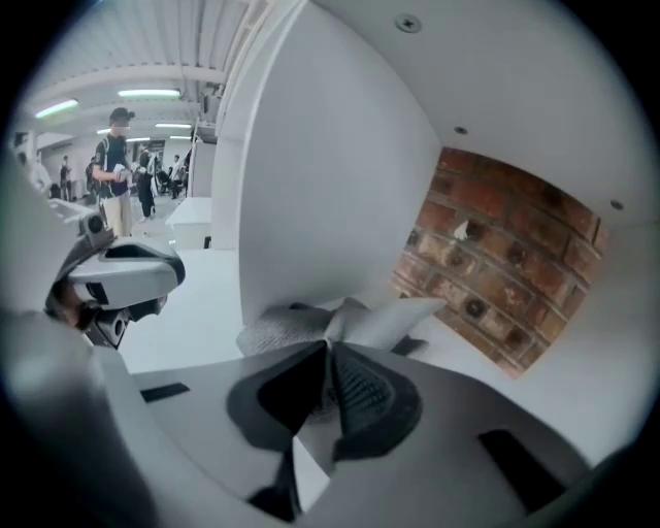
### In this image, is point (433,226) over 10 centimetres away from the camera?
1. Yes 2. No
1

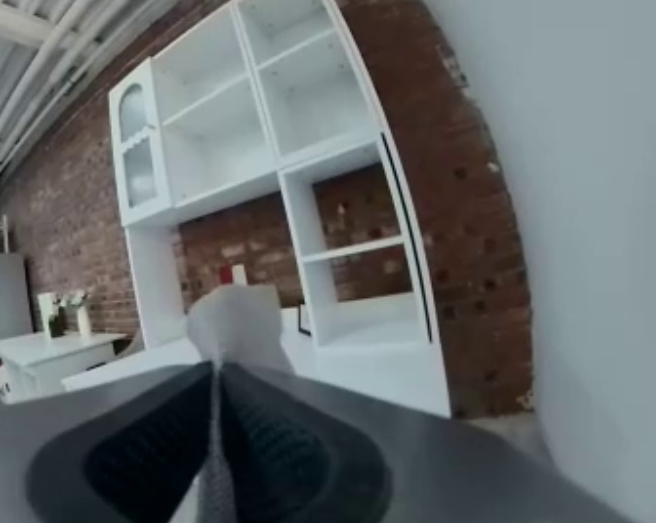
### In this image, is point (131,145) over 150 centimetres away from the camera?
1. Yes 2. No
2

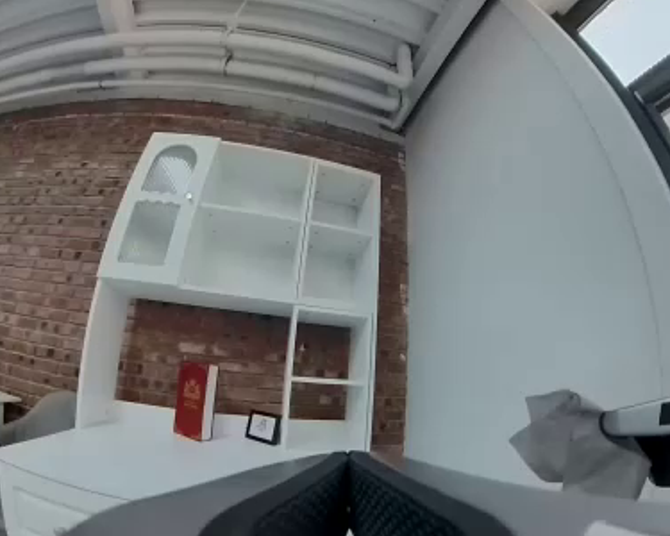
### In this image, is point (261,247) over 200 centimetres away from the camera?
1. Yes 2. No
2

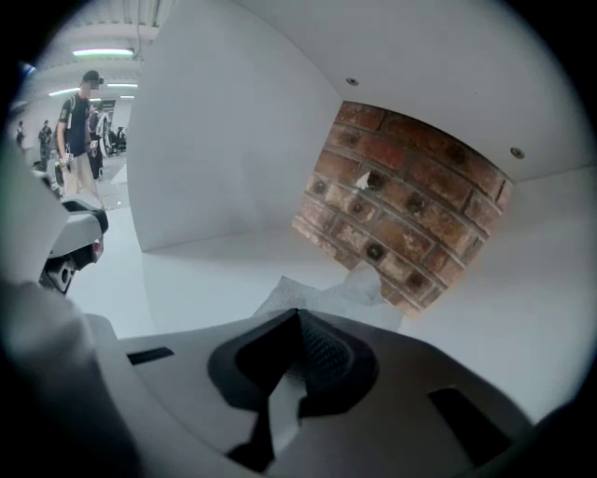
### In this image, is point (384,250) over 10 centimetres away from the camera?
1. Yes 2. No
1

